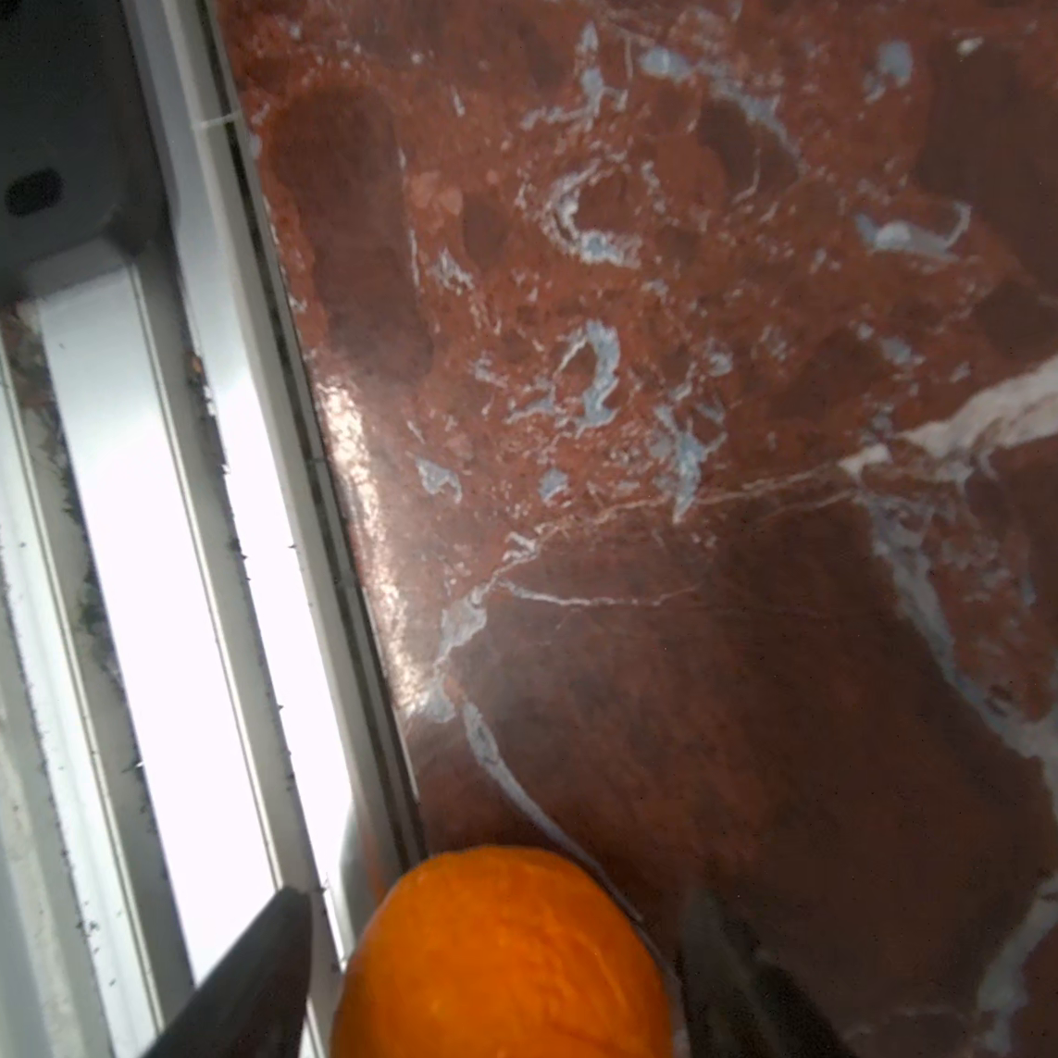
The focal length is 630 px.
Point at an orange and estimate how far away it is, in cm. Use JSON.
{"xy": [503, 1004], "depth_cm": 7.4}
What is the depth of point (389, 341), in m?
0.109
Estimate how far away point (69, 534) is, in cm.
11.9
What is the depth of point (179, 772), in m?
0.116
